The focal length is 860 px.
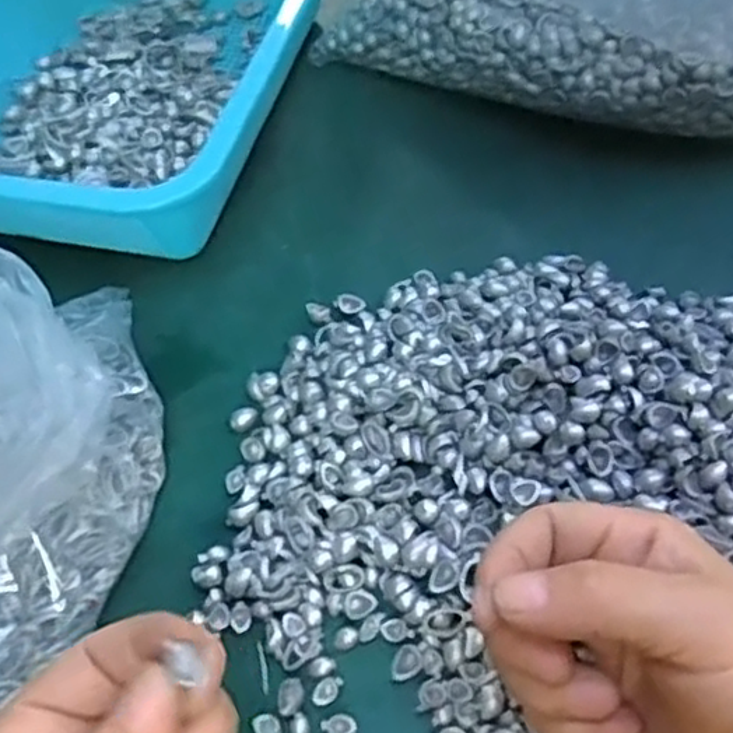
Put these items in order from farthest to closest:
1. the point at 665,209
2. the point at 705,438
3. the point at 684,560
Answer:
the point at 665,209, the point at 705,438, the point at 684,560

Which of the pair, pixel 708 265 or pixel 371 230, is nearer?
pixel 708 265

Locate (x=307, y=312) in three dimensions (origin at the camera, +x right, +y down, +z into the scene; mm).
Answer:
(-26, -26, 403)

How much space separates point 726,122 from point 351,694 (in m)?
0.318

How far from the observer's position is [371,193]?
1.472 ft

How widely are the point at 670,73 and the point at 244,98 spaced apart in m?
0.201

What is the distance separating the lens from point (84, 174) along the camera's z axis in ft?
1.501

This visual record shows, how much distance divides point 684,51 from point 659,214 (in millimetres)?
80

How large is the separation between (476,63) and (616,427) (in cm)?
21.8

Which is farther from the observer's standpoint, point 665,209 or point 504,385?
point 665,209

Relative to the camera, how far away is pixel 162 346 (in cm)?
40.2

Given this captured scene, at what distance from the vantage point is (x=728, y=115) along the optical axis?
1.330 feet

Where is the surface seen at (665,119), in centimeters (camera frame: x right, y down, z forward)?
(14.9, -12.4, 40.6)

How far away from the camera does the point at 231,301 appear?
413 mm

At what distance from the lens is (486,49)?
43.3cm

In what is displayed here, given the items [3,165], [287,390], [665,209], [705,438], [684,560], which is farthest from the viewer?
[3,165]

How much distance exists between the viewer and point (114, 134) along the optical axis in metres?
0.467

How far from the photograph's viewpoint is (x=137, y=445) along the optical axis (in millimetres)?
358

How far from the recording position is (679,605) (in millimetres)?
220

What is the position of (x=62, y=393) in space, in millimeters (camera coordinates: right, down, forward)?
(-100, 8, 301)

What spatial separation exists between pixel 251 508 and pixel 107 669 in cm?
10.2

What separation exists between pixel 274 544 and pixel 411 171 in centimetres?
21.7
